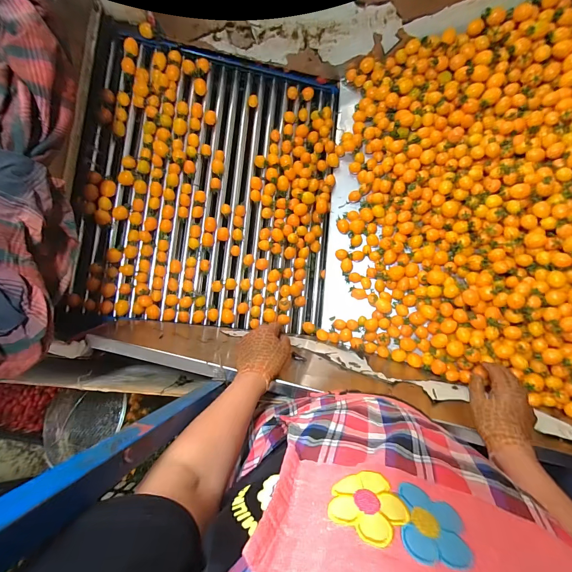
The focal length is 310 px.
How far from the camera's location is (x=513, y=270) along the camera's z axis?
0.577 meters

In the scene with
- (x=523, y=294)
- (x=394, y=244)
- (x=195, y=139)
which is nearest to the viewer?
(x=523, y=294)

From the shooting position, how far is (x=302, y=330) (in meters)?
0.748

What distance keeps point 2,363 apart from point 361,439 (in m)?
0.442

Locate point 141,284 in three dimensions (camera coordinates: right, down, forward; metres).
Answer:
(-0.310, -0.003, 0.671)

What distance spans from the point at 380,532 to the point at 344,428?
0.110 m

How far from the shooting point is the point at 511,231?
1.909 ft

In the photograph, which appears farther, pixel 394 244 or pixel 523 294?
pixel 394 244

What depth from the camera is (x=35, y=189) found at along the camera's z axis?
1.432ft

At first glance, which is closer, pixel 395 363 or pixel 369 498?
pixel 369 498

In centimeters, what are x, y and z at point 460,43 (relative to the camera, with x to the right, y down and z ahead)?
(36.5, -50.6, 65.4)

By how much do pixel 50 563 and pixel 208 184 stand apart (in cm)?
67.6

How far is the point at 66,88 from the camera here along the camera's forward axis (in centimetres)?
47.1

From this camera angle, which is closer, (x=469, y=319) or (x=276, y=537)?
(x=276, y=537)

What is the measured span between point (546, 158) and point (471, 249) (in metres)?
0.199

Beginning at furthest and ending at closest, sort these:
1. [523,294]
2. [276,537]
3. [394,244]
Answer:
[394,244], [523,294], [276,537]

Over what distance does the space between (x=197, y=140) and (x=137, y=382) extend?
53.6cm

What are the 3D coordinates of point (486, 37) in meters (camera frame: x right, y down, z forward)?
(0.399, -0.496, 0.624)

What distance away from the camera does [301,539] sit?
156 mm

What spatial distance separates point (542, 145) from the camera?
58.5 centimetres

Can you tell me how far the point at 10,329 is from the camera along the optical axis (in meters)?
0.407

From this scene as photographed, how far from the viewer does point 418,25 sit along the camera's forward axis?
2.155 feet

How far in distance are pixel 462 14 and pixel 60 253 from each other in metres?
0.877
